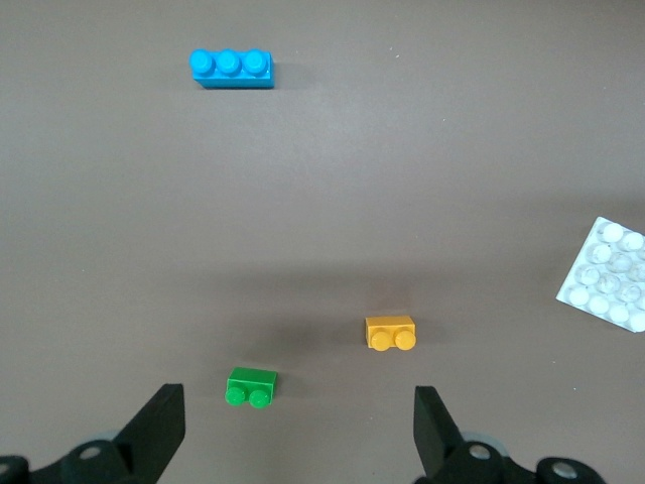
Query: From this camera angle, which side of the orange-yellow block at (386, 332) should you avoid searching to find the blue brick at (225, 70): left or right?
Result: right
Query: Reading the scene left to right like a line of text, which comes first, the orange-yellow block at (386, 332) or the green brick at (249, 385)?
Result: the green brick
Query: In which direction, right or left, would the blue brick at (225, 70) travel across the frame if it were brought toward the middle?
Result: right
Query: Zoomed in at the top of this image and scrolling down, which of the orange-yellow block at (386, 332) or the blue brick at (225, 70) comes into view first?
Result: the blue brick
